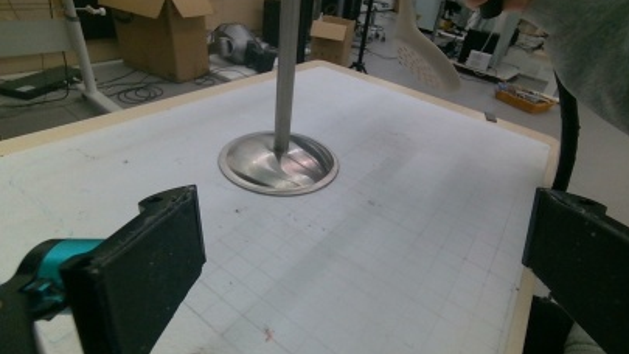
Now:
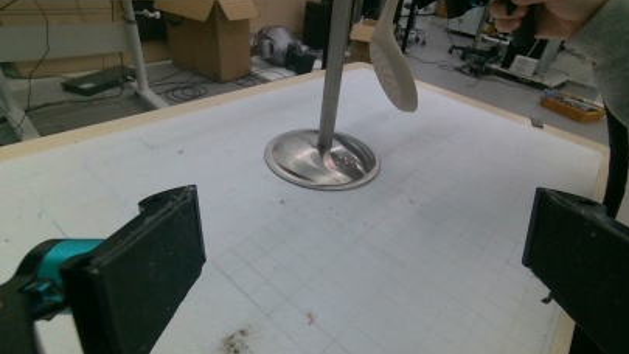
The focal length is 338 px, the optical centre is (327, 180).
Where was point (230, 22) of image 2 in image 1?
[184, 19]
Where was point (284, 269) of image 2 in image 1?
[240, 283]
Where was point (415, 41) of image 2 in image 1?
[375, 37]
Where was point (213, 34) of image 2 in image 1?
[167, 32]
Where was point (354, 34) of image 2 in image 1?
[315, 31]
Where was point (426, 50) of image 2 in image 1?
[386, 46]
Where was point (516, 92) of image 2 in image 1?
[472, 86]
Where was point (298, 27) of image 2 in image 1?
[257, 24]
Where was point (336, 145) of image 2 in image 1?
[293, 147]
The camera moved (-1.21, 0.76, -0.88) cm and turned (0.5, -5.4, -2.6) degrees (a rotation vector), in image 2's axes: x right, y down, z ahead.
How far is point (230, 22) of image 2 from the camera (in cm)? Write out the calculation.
Match in image 1: (184, 19)
Lens distortion: small
Corrected for the turn = (184, 19) rotated by (-0.5, 5.4, 2.6) degrees = (228, 22)
Parallax in x = 228 − 230 = -2 px, too small to triangulate
Depth by eye ≈ 204.9 cm
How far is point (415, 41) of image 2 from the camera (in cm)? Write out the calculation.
Match in image 1: (375, 37)
Lens distortion: small
Corrected for the turn = (375, 37) rotated by (-0.5, 5.4, 2.6) degrees = (414, 41)
Parallax in x = 414 − 415 = -1 px, too small to triangulate
Depth by eye ≈ 393.2 cm
